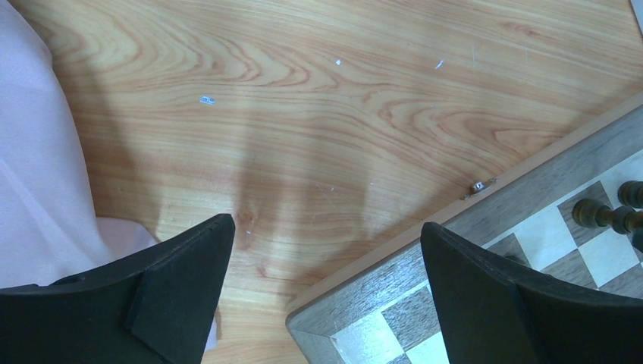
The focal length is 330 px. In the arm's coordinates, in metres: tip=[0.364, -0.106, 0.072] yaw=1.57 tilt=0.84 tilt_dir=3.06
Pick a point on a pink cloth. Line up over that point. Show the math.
Pink cloth: pixel (59, 242)
Going straight down, the gripper lands at: (318, 211)
Error right in the image ≈ -0.120 m
Error up in the image ≈ -0.009 m
Image right, in the arm's axes = (cos(yaw), sin(yaw)) = (cos(1.57), sin(1.57)) = (0.001, 1.000)
Image up, in the arm's axes = (-sin(yaw), cos(yaw)) = (-1.000, 0.001)
Move = error right × image right + error up × image up = -0.120 × (0.001, 1.000) + (-0.009) × (-1.000, 0.001) = (0.009, -0.120) m
Goal = tip + move = (0.364, -0.106) + (0.009, -0.120) = (0.373, -0.226) m
Length of the move = √(0.009² + (-0.120)²) = 0.120 m
Lined up already (within 0.02 m)? 0.120 ≥ 0.02, so no
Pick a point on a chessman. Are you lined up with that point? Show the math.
Chessman: pixel (594, 215)
Going straight down, the gripper lands at: (318, 211)
Error right in the image ≈ 0.155 m
Error up in the image ≈ 0.003 m
Image right, in the arm's axes = (cos(yaw), sin(yaw)) = (cos(1.57), sin(1.57)) = (0.001, 1.000)
Image up, in the arm's axes = (-sin(yaw), cos(yaw)) = (-1.000, 0.001)
Move = error right × image right + error up × image up = 0.155 × (0.001, 1.000) + 0.003 × (-1.000, 0.001) = (-0.003, 0.155) m
Goal = tip + move = (0.364, -0.106) + (-0.003, 0.155) = (0.361, 0.049) m
Length of the move = √((-0.003)² + 0.155²) = 0.155 m
Lined up (within 0.02 m)? 0.155 ≥ 0.02, so no
